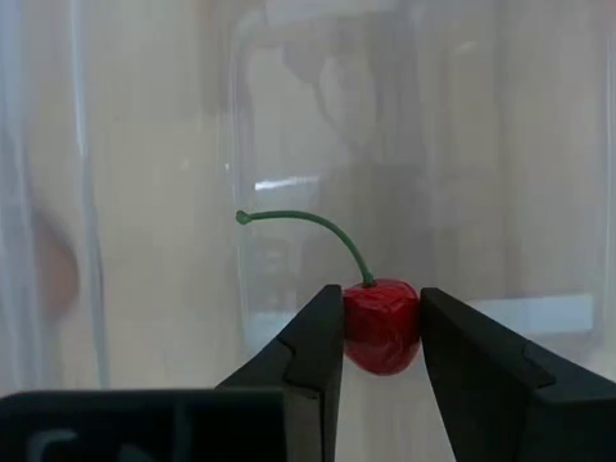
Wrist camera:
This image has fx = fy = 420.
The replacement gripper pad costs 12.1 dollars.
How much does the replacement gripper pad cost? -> The replacement gripper pad costs 12.1 dollars.
How far back from the lens is the spot near 158,193, in millimeters? -> 145 mm.
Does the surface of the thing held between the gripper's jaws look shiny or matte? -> Its surface looks shiny, with glossy highlights.
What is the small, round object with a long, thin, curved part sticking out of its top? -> It is a cherry, possibly an artificial one.
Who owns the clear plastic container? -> Can't tell from the photo.
